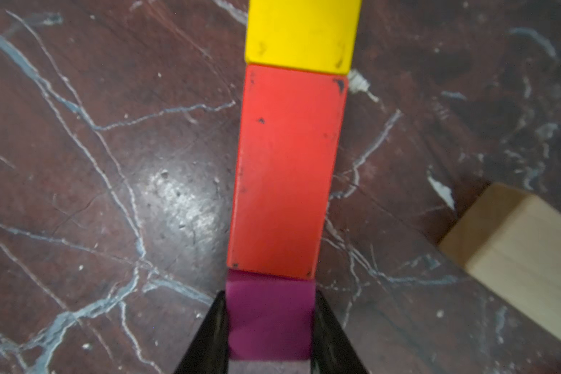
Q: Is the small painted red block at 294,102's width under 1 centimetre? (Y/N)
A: N
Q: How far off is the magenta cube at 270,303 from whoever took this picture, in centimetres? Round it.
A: 8
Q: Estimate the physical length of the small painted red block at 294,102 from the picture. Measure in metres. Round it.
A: 0.06
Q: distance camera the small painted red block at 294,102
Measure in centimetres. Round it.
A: 7
